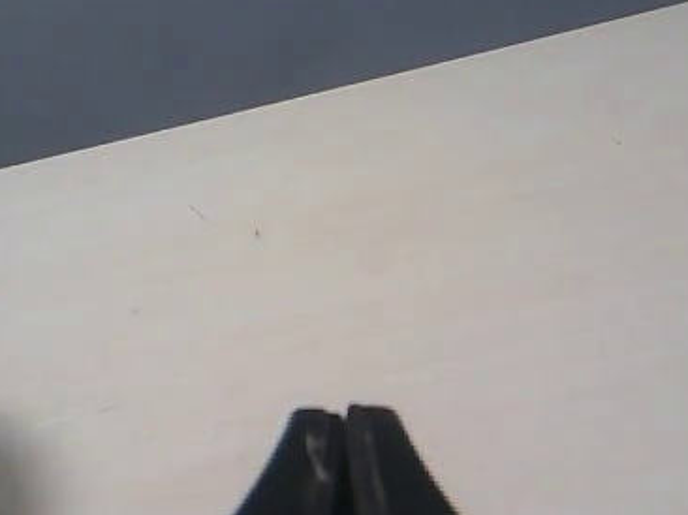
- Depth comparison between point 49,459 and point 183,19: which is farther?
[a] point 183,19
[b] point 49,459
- a
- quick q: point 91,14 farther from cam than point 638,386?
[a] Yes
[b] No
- a
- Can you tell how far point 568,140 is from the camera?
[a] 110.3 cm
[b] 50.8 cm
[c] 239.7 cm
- b
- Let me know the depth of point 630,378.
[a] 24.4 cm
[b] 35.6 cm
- b
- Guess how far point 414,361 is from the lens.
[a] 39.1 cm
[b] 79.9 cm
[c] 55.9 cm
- a
